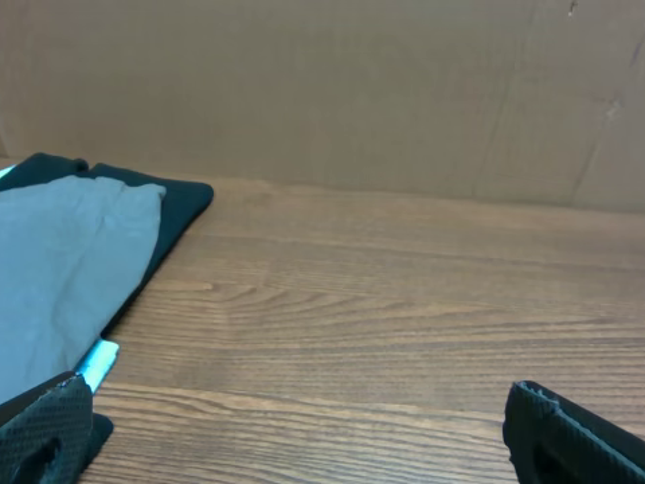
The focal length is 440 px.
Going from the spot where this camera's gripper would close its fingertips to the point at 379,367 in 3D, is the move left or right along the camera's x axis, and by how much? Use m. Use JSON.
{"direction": "right", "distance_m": 0.048}

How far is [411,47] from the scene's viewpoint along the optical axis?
0.523 meters

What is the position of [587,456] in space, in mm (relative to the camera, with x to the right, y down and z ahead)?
(43, 35, 72)

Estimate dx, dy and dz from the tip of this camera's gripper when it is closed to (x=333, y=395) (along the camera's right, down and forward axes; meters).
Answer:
(0.013, 0.073, 0.210)

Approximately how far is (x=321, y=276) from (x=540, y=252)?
268 mm

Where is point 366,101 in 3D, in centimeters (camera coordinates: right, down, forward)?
(5.5, -17.8, 55.8)

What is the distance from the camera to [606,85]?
0.554 m

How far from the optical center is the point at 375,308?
0.394 metres

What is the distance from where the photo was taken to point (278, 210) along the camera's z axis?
1.786 ft

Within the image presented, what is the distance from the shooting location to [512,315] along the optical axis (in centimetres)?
40.6

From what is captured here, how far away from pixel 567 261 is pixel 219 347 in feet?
1.308

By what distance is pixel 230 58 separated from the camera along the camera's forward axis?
528 millimetres

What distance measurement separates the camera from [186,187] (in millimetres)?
518

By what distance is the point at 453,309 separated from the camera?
1.327 ft

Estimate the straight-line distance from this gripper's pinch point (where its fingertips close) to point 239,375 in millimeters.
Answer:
231

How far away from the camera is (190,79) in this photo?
0.542 meters

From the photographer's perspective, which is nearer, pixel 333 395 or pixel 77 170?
pixel 333 395

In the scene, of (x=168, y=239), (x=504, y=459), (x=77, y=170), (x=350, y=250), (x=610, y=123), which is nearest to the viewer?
(x=504, y=459)

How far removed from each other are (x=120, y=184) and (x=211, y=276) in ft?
0.459

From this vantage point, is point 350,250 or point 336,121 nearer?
point 350,250

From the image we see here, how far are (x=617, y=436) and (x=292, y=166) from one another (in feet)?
1.845

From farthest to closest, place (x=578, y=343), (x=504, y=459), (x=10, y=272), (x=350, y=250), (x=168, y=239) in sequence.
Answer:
(x=350, y=250) → (x=168, y=239) → (x=578, y=343) → (x=10, y=272) → (x=504, y=459)

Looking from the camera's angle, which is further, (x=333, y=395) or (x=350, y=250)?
(x=350, y=250)

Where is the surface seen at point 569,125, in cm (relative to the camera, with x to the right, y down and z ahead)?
(32.0, -15.1, 58.0)

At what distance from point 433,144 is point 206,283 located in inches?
14.20

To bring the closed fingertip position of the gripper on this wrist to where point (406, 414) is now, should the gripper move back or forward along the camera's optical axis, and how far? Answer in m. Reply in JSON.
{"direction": "forward", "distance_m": 0.202}

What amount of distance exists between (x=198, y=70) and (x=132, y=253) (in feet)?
0.906
